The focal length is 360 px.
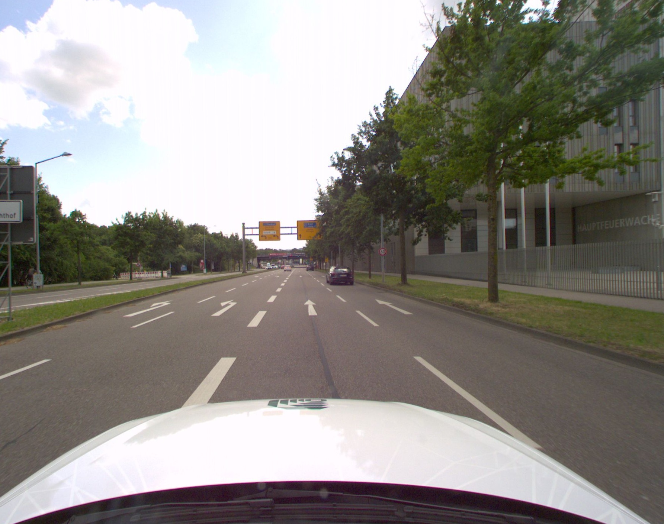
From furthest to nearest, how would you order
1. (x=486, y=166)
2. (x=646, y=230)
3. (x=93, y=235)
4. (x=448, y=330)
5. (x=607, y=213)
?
(x=607, y=213), (x=646, y=230), (x=93, y=235), (x=486, y=166), (x=448, y=330)

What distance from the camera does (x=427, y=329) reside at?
28.0 feet

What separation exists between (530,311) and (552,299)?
4464 mm

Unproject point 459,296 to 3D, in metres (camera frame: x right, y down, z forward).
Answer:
(5.21, 1.42, 15.80)

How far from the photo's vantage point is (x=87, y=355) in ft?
18.5

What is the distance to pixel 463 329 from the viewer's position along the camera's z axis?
8573mm

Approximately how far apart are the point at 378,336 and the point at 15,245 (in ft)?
121

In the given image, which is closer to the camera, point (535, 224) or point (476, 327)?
point (476, 327)

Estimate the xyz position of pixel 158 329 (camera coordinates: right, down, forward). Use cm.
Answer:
(-416, 159, 816)

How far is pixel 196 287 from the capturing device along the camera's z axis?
23.8 metres

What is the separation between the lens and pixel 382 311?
11623mm

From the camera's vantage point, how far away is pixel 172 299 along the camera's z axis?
1522cm

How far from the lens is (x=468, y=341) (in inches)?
286

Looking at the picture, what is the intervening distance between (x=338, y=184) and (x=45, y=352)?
1720 centimetres

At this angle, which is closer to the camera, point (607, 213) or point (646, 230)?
point (646, 230)

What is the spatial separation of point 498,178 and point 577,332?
30.4 ft

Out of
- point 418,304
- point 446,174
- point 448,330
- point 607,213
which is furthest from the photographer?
point 607,213

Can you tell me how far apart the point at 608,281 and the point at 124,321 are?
61.5 ft

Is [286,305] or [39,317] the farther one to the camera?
[286,305]

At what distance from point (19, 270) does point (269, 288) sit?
31855 millimetres

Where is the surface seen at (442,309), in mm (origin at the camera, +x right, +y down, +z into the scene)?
(3646, 1567, 12697)

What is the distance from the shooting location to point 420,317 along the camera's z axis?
10.5m

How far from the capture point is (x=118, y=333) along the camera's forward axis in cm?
751
